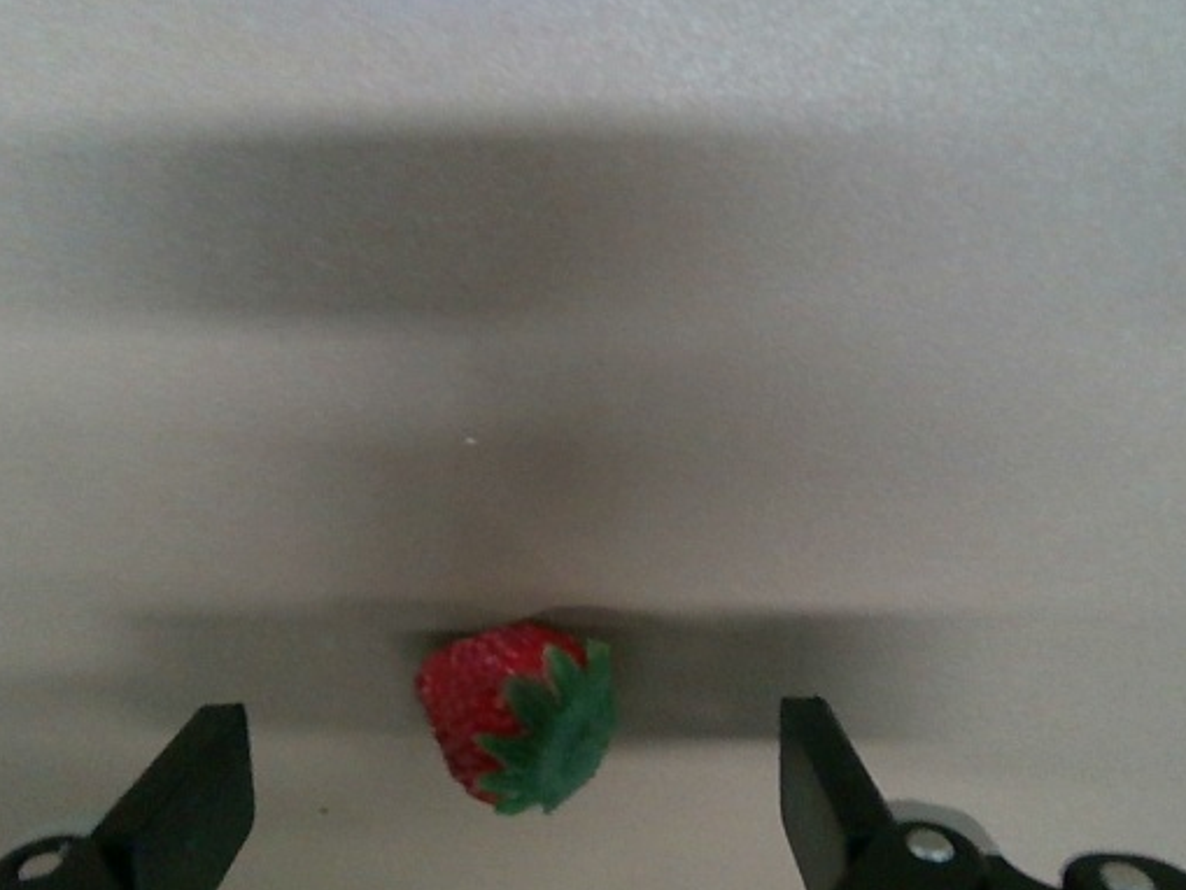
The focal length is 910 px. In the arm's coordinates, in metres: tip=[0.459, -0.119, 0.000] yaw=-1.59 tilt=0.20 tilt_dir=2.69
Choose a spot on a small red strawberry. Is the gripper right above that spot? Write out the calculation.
Small red strawberry: pixel (516, 700)
Where the gripper would land: (517, 718)
Offset right in the picture ≈ 0.002 m
Offset up in the picture ≈ 0.011 m
Picture right, in the arm's axes = (cos(yaw), sin(yaw)) = (cos(-1.59), sin(-1.59)) = (-0.019, -1.000)
Picture up, in the arm's axes = (-sin(yaw), cos(yaw)) = (1.000, -0.019)
Move = offset right × picture right + offset up × picture up = 0.002 × (-0.019, -1.000) + 0.011 × (1.000, -0.019) = (0.011, -0.002) m
Goal = tip + move = (0.459, -0.119) + (0.011, -0.002) = (0.470, -0.121) m
Distance to move = √(0.011² + (-0.002)²) = 0.011 m
Lined up (within 0.02 m)? 0.011 < 0.02, so yes
